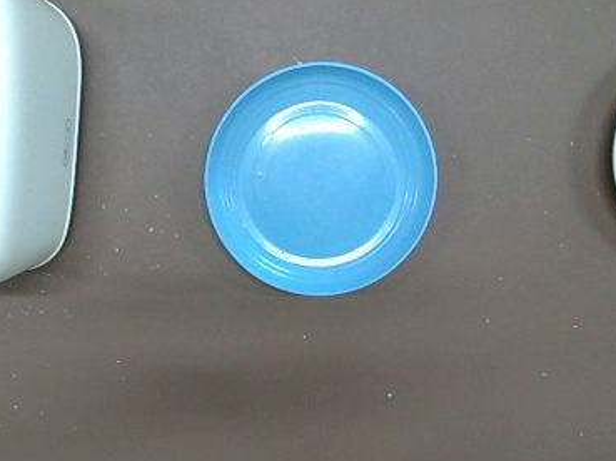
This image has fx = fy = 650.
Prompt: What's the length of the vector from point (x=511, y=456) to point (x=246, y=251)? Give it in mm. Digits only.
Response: 327

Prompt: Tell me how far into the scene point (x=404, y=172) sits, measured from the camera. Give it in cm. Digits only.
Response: 57.2

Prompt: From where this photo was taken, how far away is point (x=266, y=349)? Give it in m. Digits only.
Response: 0.595

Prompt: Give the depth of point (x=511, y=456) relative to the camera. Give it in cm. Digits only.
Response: 62.8

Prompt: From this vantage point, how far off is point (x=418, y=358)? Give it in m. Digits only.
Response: 0.608

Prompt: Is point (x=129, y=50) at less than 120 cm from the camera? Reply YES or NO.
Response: YES

